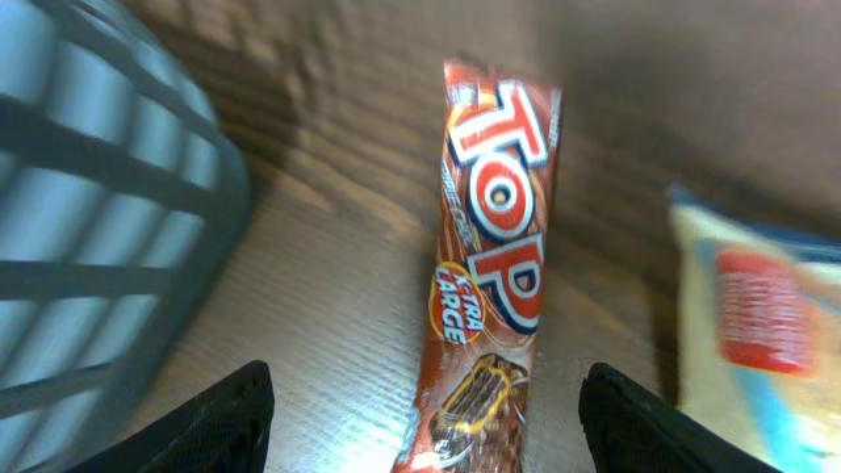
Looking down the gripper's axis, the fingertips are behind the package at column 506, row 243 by 2.9 inches.
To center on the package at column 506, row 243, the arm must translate right.
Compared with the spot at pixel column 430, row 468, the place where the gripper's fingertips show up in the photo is higher.
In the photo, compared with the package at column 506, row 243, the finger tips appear lower.
